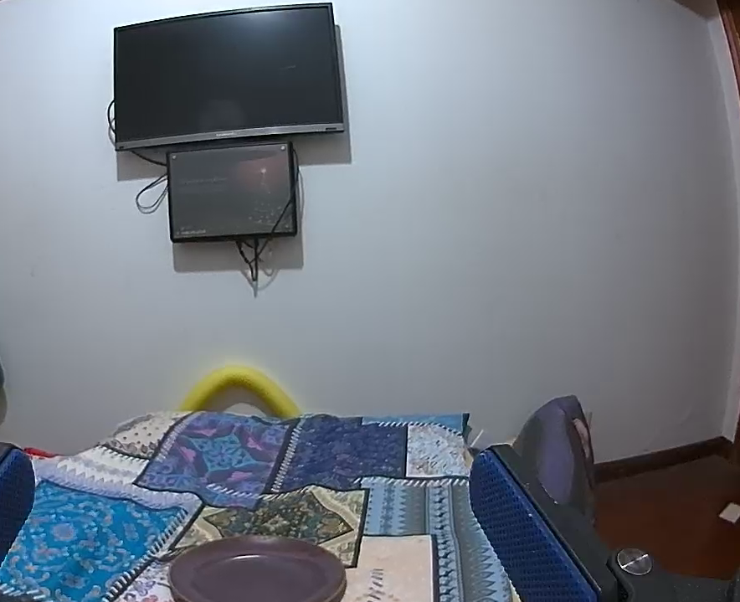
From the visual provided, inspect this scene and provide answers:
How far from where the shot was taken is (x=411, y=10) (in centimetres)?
155.2

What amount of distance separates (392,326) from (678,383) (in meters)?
1.251

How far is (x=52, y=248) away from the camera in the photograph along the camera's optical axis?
4.893ft

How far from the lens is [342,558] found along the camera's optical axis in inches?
22.48

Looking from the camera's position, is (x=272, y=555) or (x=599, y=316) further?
(x=599, y=316)

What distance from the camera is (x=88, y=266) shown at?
151.5 centimetres

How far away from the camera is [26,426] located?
153.8 centimetres

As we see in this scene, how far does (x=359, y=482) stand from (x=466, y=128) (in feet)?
4.085

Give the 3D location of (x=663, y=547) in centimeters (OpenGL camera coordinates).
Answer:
(101.1, -76.7, -136.1)

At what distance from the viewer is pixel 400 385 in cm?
168.1

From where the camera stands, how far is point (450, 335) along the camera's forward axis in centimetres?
168.0

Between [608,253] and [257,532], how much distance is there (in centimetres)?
156.2

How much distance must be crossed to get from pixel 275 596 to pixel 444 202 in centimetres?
135.2

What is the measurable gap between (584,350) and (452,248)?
623 millimetres

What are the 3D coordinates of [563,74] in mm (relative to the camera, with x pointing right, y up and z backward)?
(728, 785, -1636)

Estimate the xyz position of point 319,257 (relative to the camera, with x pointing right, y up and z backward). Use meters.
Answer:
(-0.156, 0.135, -1.605)

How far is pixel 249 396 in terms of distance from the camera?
160.6cm

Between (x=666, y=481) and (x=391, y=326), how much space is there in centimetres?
133.6

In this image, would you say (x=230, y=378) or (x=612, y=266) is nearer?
(x=230, y=378)

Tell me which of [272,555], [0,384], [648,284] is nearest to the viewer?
[272,555]

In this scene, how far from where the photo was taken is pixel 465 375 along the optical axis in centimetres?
170.3

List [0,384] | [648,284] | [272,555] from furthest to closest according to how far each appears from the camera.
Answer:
[648,284] > [0,384] > [272,555]

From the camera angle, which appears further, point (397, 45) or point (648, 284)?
point (648, 284)
